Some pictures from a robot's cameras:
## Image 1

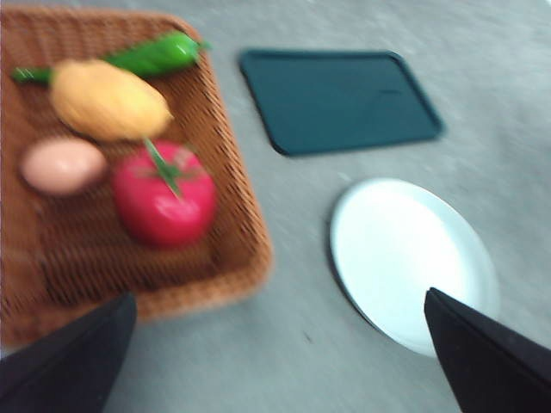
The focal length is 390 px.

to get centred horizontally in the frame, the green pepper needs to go right.
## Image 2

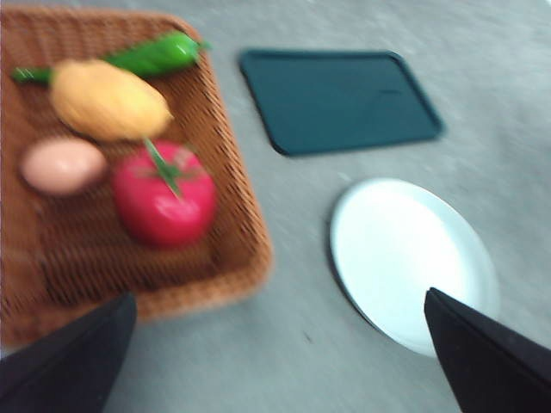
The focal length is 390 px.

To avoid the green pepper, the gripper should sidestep right.
